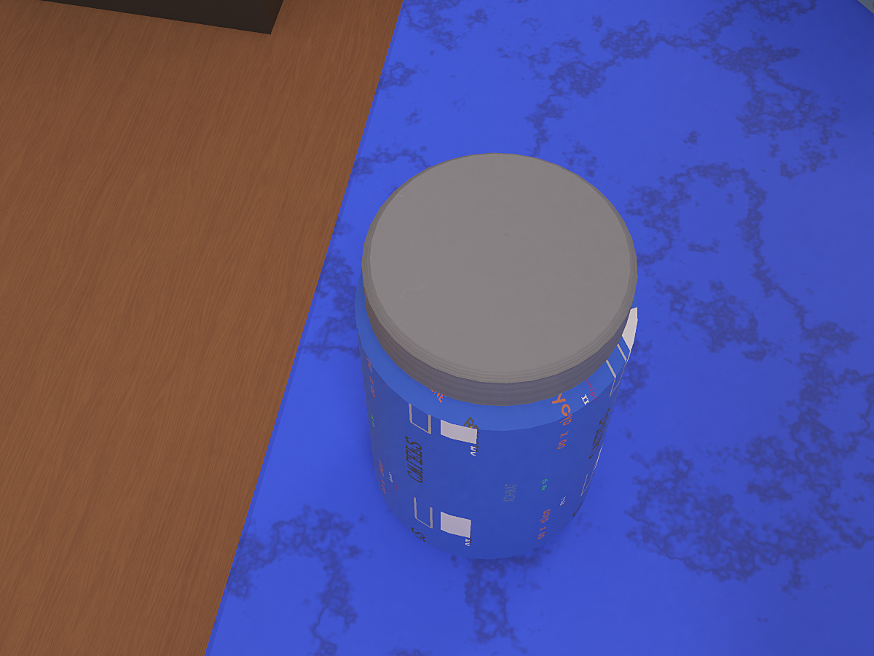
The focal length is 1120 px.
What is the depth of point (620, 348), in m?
0.261
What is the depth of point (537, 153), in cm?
41.4
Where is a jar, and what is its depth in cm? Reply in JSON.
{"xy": [493, 348], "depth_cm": 24.1}
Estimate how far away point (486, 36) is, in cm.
44.4
